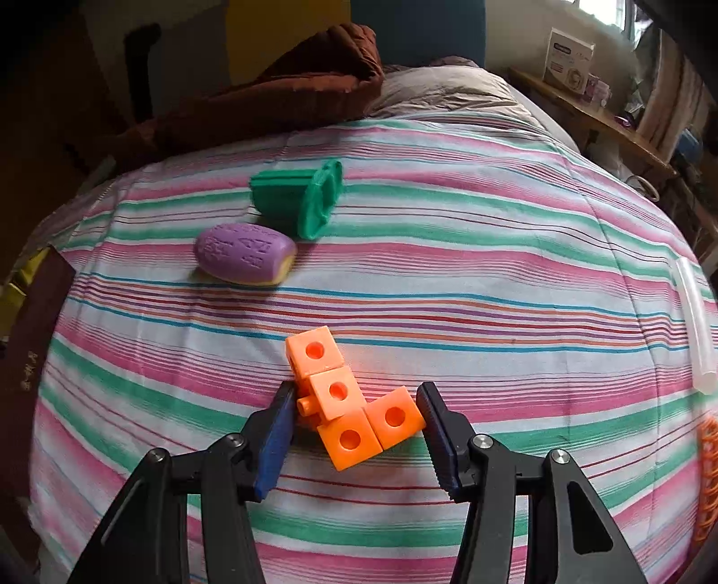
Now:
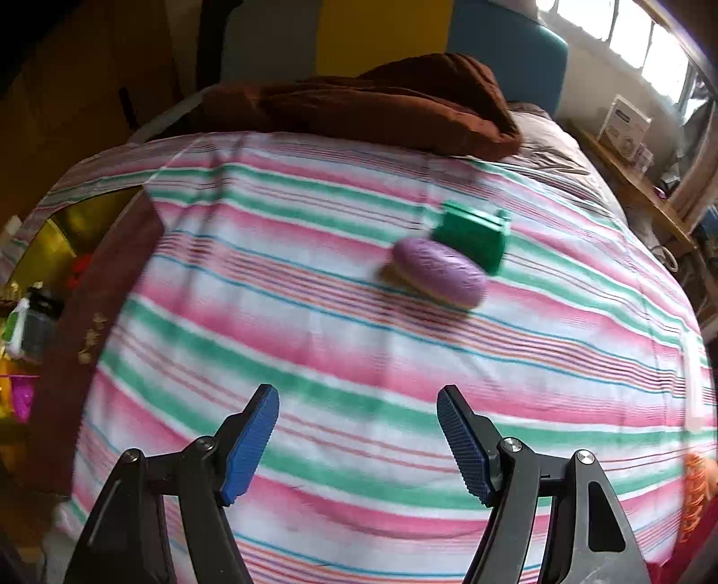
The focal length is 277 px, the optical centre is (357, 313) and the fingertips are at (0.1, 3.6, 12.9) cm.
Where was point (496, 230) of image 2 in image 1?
[304, 184]
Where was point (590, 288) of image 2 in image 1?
[501, 221]
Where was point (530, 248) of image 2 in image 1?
[396, 193]
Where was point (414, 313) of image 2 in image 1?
[214, 304]
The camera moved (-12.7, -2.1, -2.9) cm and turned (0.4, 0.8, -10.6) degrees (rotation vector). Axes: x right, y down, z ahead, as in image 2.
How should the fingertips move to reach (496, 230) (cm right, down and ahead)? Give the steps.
In image 1: (304, 184)
Lens distortion: too large to triangulate
Estimated depth: about 18.6 cm
Right of the camera: about 10.7 cm
Down from the camera: about -6.4 cm
From the fingertips = (right, down, depth) - fingertips = (10.7, -6.4, 18.6) - (0.1, 3.6, 12.9) = (10.6, -10.0, 5.7) cm
Between the fingers? no
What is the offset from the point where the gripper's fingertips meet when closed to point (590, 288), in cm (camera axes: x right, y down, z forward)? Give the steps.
In image 1: (501, 221)
Lens distortion: too large to triangulate
Estimated depth: about 21.0 cm
Right of the camera: about 24.3 cm
Down from the camera: about -2.6 cm
From the fingertips = (right, down, depth) - fingertips = (24.3, -2.6, 21.0) - (0.1, 3.6, 12.9) = (24.2, -6.2, 8.1) cm
Between the fingers? no
